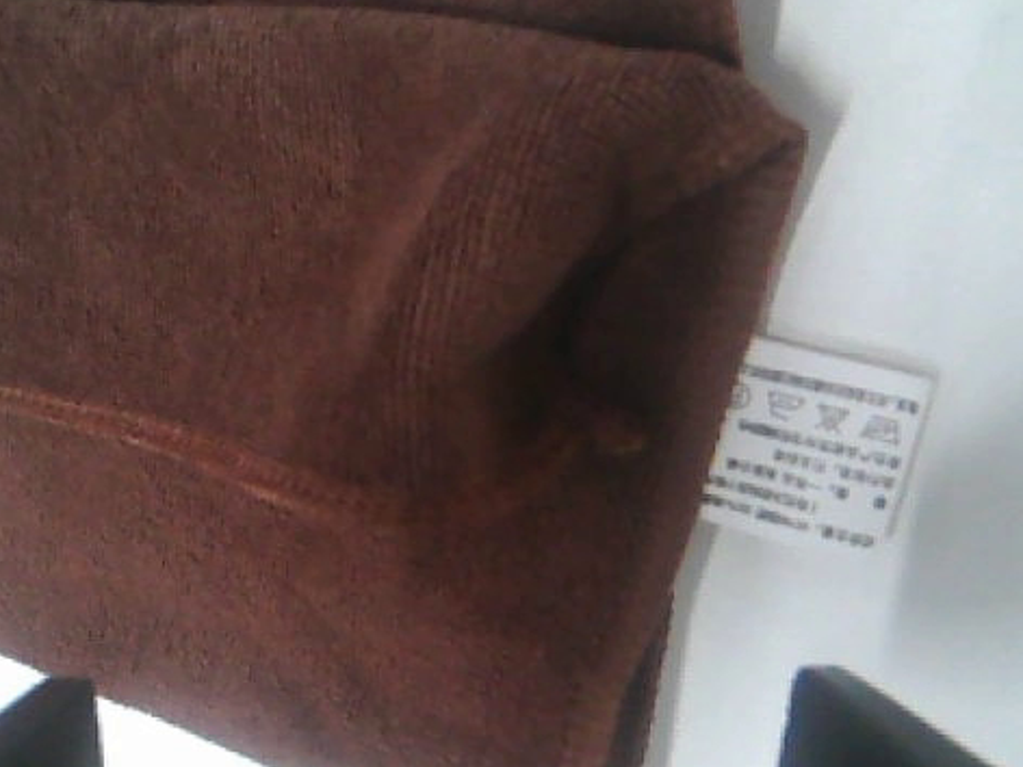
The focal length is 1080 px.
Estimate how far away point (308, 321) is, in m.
0.157
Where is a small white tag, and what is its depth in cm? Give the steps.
Pixel: (829, 445)
Opposite edges: (793, 539), (840, 355)
Size in pixels = sqrt((840 - 793)**2 + (539 - 355)**2) = 190 px
True size ~ 2.5 cm
Distance = focal length * true size / size in pixels = 1080 * 2.5 / 190 = 14.2 cm
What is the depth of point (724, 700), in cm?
15.6
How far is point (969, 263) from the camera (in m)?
0.129
